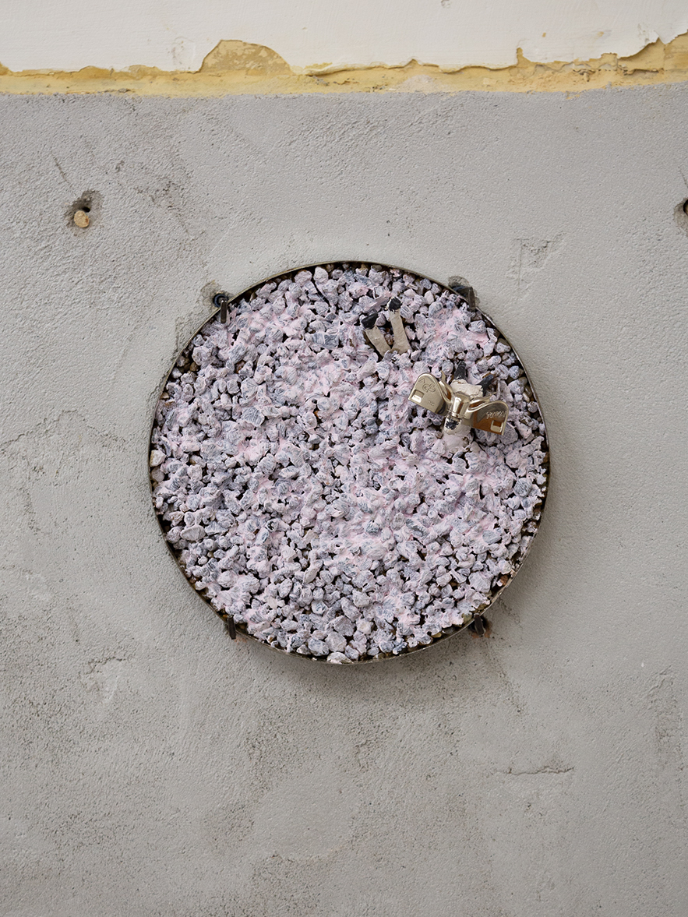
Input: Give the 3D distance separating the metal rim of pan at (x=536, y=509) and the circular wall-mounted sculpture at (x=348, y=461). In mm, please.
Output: 146 millimeters
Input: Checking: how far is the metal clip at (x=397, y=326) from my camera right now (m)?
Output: 0.566 meters
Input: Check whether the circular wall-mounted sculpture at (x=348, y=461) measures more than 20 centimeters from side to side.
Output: Yes
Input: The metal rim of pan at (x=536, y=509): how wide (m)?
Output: 0.301 meters
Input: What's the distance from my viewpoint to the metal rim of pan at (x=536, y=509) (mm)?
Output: 570 millimeters
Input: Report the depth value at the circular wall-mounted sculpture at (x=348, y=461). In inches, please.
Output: 22.5 inches
